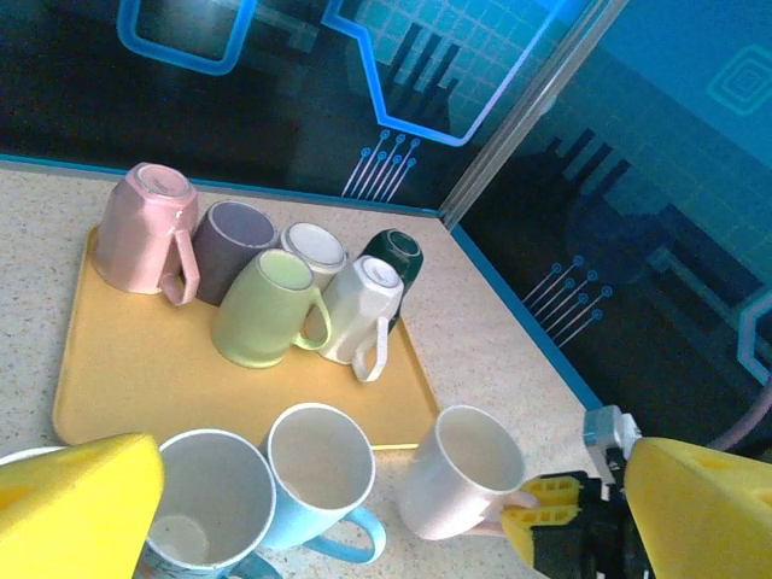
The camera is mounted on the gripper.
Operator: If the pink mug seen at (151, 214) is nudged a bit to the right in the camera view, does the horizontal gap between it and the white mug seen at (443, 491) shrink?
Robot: yes
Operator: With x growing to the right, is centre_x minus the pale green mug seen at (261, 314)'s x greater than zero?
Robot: yes
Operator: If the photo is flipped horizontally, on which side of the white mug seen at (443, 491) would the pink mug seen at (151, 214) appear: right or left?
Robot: right
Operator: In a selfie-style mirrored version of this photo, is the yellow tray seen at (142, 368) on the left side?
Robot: no
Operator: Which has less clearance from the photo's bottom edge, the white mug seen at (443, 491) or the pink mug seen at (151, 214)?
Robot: the white mug
